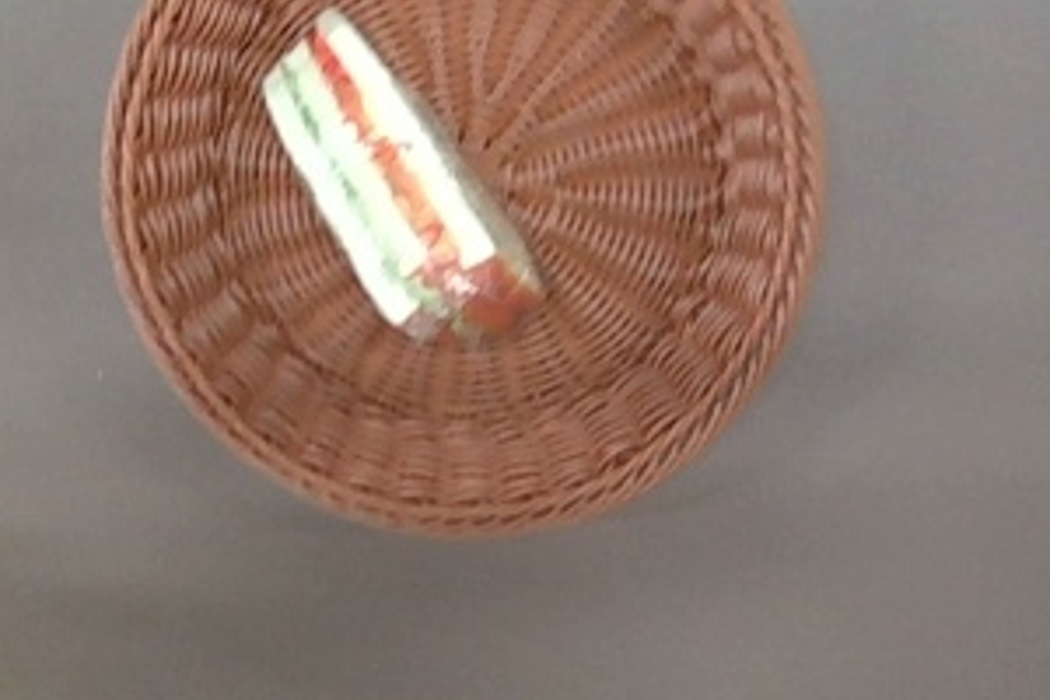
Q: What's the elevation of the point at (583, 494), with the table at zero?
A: Its height is 2in.
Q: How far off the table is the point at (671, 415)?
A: Its height is 2in.
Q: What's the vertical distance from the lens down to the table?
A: It's 24in up.
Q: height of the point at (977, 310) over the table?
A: Its height is 0in.
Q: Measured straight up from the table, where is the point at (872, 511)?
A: It's 0in up.
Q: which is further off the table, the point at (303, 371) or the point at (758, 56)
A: It's the point at (758, 56).
